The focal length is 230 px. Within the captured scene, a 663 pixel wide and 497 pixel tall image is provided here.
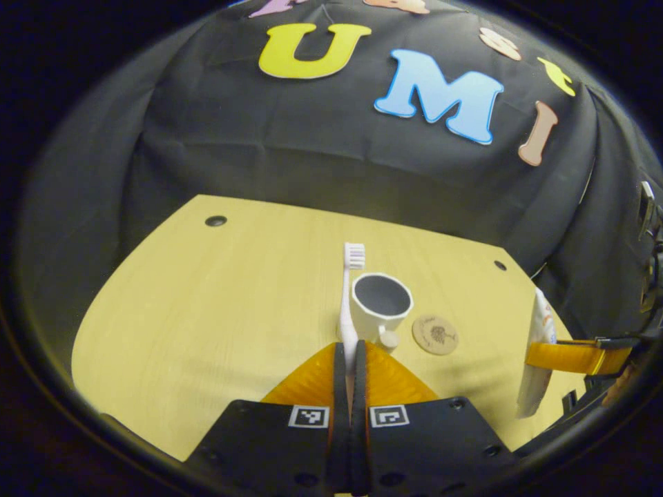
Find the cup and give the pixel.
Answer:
[380,304]

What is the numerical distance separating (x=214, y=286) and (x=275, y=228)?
0.832 feet

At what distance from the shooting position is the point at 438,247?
0.636m

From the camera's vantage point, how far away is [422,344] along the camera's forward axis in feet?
1.017

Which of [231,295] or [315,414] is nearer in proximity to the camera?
[315,414]

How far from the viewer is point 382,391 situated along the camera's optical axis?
7.6 cm

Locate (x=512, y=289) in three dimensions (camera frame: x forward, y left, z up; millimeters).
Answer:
(514, -571, -143)

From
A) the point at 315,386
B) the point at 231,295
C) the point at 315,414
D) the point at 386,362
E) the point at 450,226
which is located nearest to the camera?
the point at 315,414

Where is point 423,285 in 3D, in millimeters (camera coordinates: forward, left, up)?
(457, -204, -93)

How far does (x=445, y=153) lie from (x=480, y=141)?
0.137 m

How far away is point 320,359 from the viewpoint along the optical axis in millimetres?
113

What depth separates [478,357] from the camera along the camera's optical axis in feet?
0.969

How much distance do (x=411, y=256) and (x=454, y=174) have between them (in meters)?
0.333

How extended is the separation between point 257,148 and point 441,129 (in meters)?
0.544

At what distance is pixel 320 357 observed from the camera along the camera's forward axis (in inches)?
4.56

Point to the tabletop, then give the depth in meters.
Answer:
[212, 310], 0.298 meters

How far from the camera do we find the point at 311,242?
526 mm

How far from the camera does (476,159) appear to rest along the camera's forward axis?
528mm

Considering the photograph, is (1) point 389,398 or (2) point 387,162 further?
(2) point 387,162
